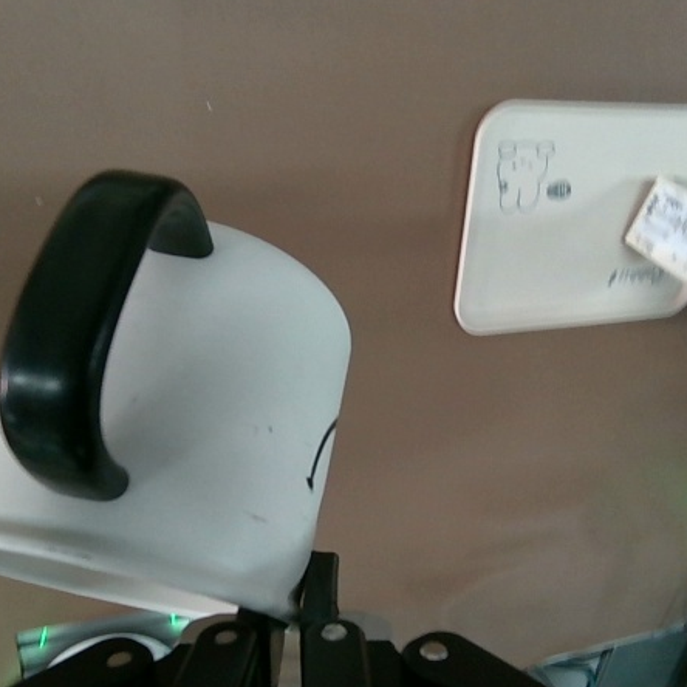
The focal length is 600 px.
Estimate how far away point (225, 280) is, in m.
0.14
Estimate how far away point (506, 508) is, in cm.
76.0
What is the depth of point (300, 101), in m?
0.47
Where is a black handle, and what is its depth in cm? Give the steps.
Location: (124, 214)
Opposite edges: (40, 480), (151, 177)
Apparent size = √((151 - 40)² + (480 - 177)²) = 323 px
True size ≈ 5.5 cm
Depth = focal length · true size / apparent size = 600 · 5.5 / 323 = 10.2 cm
